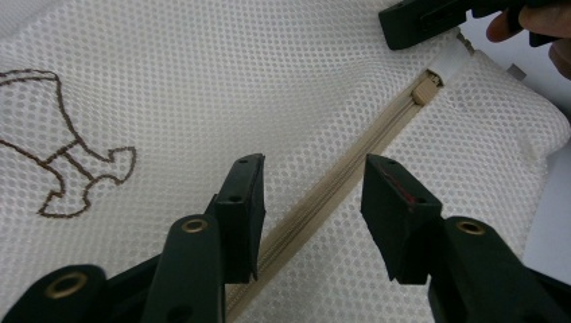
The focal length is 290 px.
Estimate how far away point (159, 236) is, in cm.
12.3
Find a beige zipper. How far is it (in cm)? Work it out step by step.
Location: (288, 237)
Edges: (318, 184), (339, 203)
Size in pixels = √((339 - 318)² + (203 - 184)²) = 28 px
Actual size ≈ 1.4 cm
Distance = focal length × actual size / size in pixels = 290 × 1.4 / 28 = 14.5 cm
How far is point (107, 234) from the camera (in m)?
0.127
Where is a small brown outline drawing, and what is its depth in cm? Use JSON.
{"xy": [46, 76], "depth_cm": 15.8}
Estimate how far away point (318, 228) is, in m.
0.143
